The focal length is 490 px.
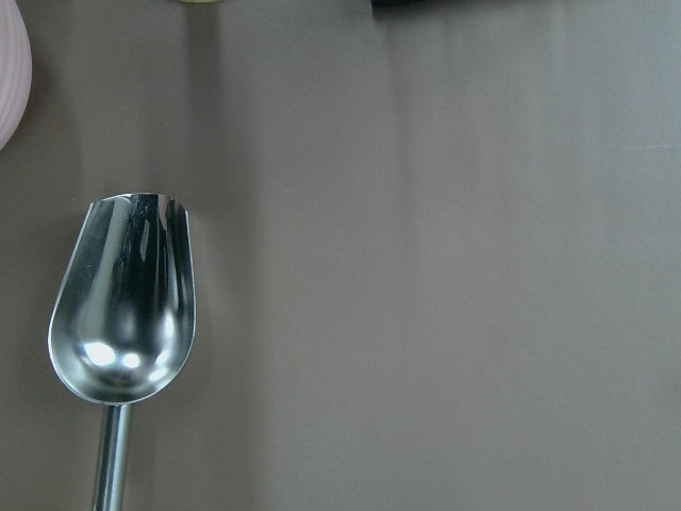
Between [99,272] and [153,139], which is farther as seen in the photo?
[153,139]

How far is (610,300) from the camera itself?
1.199 ft

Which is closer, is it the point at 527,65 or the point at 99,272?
the point at 99,272

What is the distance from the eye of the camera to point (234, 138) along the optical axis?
363 mm

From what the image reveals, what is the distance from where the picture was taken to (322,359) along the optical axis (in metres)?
0.37

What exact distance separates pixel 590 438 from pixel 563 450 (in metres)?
0.02

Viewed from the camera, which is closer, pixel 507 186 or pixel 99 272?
pixel 99 272

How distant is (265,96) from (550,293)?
0.842 feet

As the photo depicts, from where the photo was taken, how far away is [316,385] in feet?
1.20

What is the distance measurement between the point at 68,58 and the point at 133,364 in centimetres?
23.0

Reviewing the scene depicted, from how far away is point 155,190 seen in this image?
0.36 meters

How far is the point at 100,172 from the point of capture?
1.192 ft

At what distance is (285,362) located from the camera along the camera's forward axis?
366 millimetres

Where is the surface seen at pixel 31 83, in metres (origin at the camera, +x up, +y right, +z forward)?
(0.126, -0.230, 0.363)

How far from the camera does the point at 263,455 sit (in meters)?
0.37

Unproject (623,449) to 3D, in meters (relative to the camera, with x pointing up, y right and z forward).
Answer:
(-0.147, 0.211, 0.367)

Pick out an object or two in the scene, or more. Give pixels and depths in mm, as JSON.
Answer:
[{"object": "steel scoop", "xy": [123, 299], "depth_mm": 332}]

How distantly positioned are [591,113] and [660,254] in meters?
0.12
